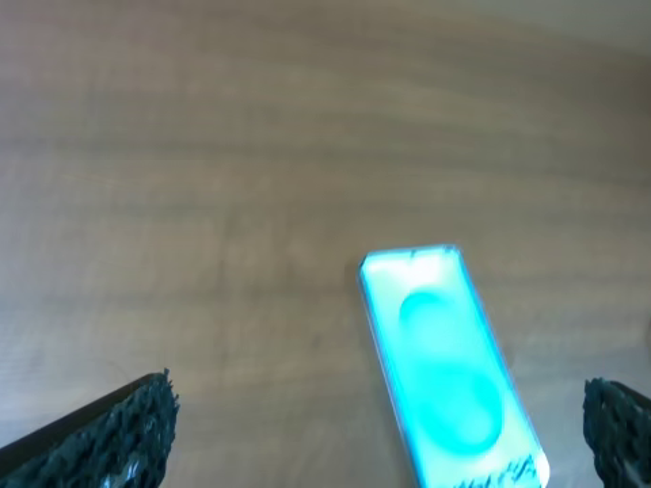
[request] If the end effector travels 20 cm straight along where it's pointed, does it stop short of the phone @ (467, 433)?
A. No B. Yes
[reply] A
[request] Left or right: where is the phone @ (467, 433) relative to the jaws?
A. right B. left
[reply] A
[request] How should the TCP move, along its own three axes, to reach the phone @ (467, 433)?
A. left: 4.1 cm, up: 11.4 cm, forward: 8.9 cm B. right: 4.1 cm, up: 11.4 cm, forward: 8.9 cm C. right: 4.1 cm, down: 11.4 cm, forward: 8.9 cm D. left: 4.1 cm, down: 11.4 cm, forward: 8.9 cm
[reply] C
